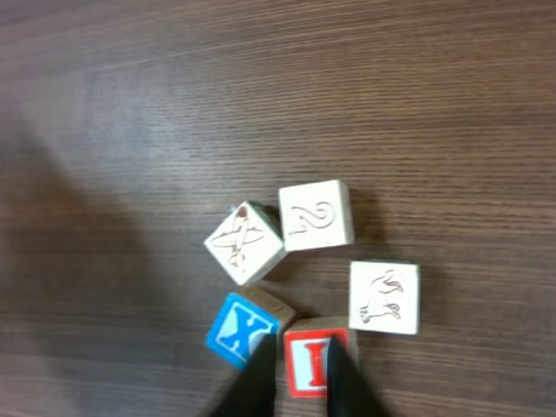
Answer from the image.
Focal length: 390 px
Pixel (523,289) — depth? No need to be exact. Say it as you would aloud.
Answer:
One hundred seventy-eight millimetres
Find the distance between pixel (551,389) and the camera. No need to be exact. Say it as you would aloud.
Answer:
One hundred seventy-two millimetres
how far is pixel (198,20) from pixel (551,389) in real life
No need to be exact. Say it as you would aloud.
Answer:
Two hundred seventy-three millimetres
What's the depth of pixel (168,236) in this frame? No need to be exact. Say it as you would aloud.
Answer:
Two hundred thirty-six millimetres
